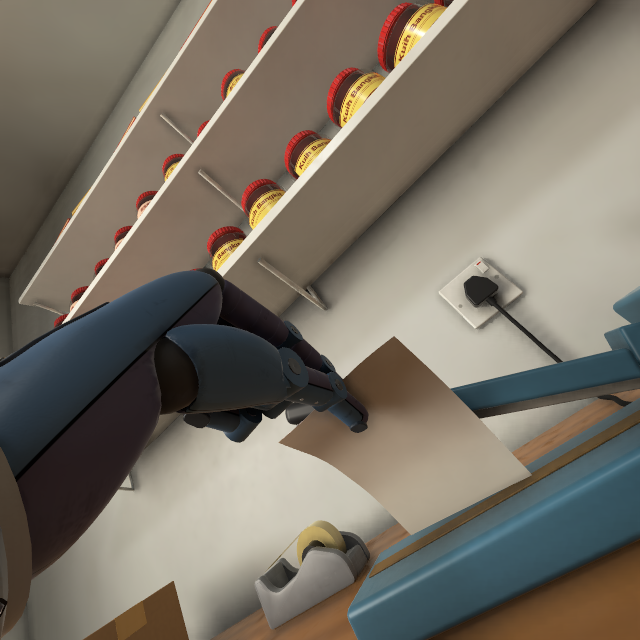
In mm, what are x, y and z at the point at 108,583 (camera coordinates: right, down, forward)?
(-566, 705, 765)

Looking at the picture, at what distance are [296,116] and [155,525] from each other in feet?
3.419

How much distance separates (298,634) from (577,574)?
300 mm

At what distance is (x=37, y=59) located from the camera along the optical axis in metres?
1.136

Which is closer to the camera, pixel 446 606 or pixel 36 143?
pixel 446 606

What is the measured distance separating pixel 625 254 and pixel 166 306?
0.557 metres

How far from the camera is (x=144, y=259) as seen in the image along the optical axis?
2.301ft

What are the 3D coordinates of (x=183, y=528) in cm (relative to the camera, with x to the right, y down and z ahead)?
(-32.2, 49.2, 67.5)

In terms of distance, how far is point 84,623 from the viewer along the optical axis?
2.564 ft

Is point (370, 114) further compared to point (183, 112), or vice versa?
point (183, 112)

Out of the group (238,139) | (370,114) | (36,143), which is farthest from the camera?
(36,143)

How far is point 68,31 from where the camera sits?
1126 millimetres

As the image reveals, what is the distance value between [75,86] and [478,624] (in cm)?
197.2

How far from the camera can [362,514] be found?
0.489 metres

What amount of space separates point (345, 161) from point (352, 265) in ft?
0.668

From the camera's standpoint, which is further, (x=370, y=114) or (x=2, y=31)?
(x=2, y=31)

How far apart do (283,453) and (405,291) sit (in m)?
0.403

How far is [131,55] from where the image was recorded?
1.261m

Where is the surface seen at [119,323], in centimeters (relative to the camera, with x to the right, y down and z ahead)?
(-5.3, 0.1, 7.6)

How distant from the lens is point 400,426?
193 mm

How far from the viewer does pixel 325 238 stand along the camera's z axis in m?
0.536

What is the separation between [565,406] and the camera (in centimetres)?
38.9

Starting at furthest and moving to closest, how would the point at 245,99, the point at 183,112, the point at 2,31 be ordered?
the point at 2,31
the point at 183,112
the point at 245,99
